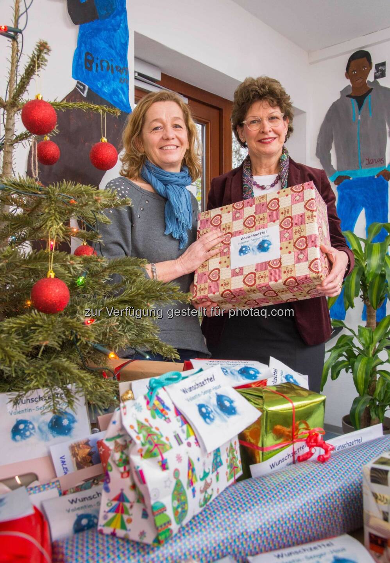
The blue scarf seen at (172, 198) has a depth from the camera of 210 cm.
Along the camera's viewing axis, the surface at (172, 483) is 110 cm out.
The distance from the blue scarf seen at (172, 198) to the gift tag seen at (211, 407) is 101 cm.
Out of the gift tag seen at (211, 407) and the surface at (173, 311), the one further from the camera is the surface at (173, 311).
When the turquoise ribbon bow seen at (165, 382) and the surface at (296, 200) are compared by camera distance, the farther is the surface at (296, 200).
